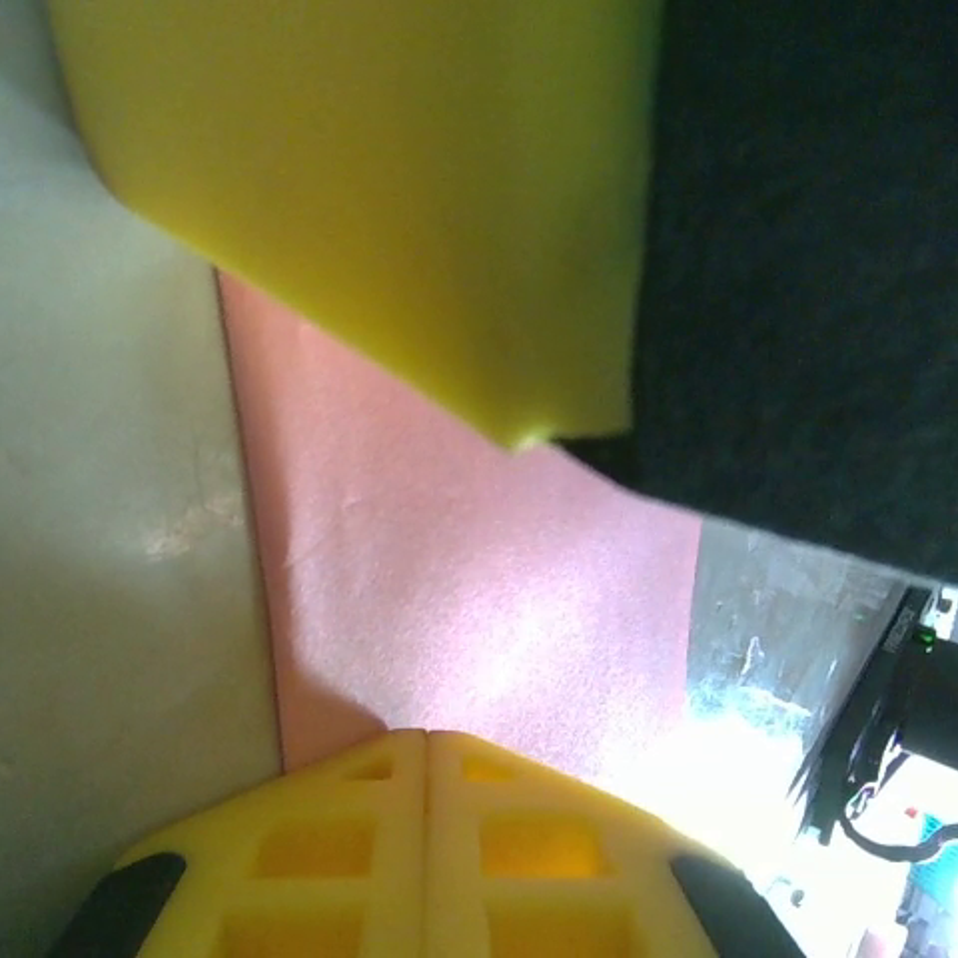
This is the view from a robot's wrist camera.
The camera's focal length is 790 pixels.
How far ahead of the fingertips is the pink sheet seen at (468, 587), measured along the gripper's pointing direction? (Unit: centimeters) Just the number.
1.2

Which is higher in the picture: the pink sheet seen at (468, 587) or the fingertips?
the pink sheet seen at (468, 587)

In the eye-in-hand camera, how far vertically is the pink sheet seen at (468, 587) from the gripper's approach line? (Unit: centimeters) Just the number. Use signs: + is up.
1.9

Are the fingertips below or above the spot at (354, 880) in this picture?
above

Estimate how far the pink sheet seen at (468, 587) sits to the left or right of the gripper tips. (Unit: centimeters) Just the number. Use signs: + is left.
-0.5

